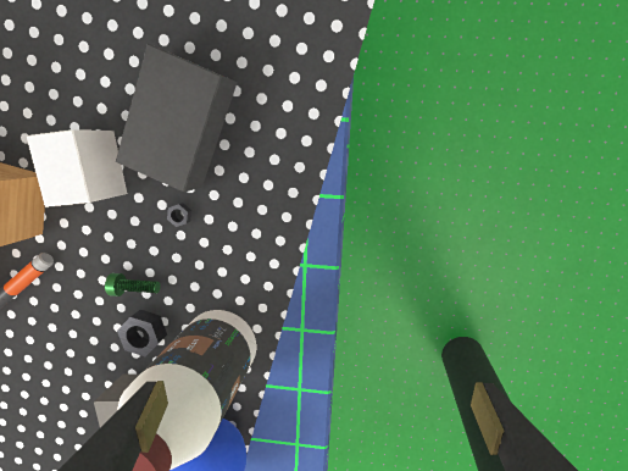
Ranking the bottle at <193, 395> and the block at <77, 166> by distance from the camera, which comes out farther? The block.
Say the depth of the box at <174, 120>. Around 23.8 cm.
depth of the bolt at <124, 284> Around 28.3 cm.
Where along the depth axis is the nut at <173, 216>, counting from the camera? Around 27.7 cm.
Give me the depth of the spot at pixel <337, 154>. Around 25.9 cm.
